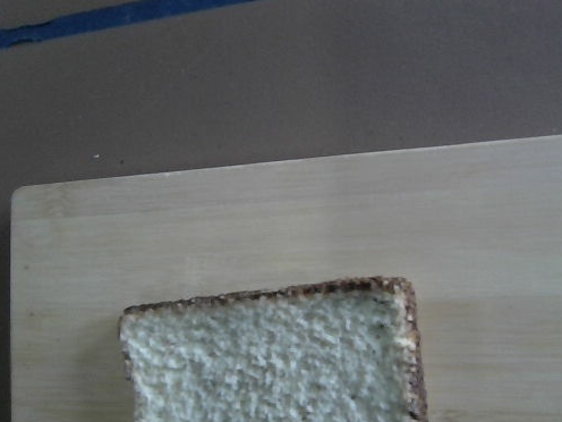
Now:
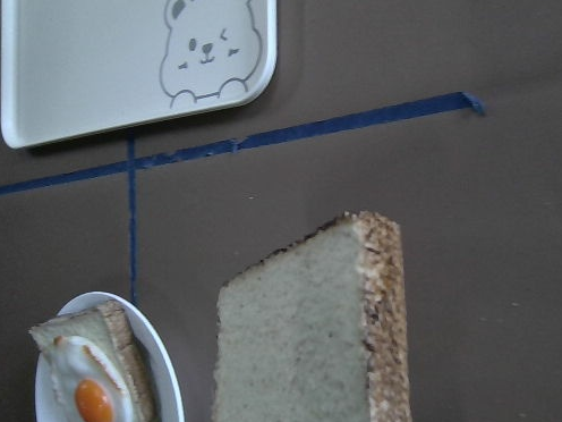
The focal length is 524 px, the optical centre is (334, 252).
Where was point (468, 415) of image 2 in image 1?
out of view
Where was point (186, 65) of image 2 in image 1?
out of view
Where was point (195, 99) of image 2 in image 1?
out of view
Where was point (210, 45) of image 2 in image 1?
out of view
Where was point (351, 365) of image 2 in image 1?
moved
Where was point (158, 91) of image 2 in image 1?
out of view
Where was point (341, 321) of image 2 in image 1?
moved
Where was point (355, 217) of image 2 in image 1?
moved
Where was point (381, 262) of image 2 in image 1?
moved
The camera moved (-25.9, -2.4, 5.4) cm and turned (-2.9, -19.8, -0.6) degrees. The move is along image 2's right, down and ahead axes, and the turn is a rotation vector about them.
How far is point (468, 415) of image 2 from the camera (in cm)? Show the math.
Same point in image 1: out of view, so can't triangulate
Depth by eye: about 30.3 cm
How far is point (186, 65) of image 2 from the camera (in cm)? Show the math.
Same point in image 1: out of view, so can't triangulate
Depth by eye: about 44.0 cm
